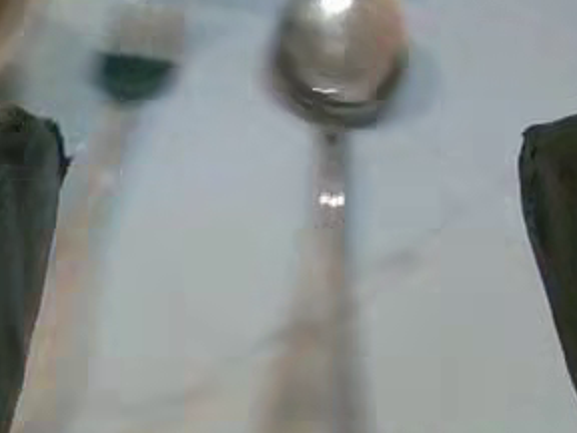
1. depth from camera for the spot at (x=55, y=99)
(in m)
~0.202 m
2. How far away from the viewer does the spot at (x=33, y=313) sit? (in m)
~0.097 m
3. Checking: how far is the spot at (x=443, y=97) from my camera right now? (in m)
~0.234 m
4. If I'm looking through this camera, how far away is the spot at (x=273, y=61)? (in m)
~0.235 m
